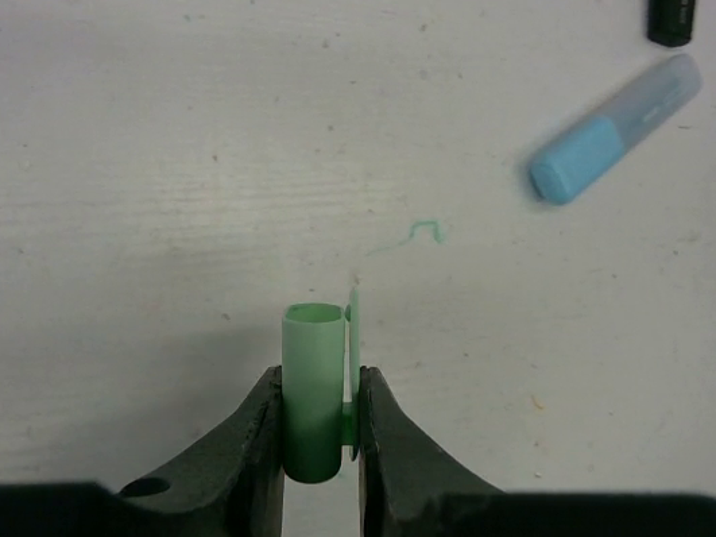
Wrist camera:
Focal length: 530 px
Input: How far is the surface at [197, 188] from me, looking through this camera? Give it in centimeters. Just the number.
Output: 17.8
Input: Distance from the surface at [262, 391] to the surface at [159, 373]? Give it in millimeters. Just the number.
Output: 66
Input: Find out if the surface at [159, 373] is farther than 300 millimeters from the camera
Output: no
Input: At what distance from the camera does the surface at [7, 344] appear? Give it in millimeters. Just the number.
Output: 155
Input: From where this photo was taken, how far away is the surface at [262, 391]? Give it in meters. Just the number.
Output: 0.121
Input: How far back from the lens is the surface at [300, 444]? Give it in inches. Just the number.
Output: 4.8
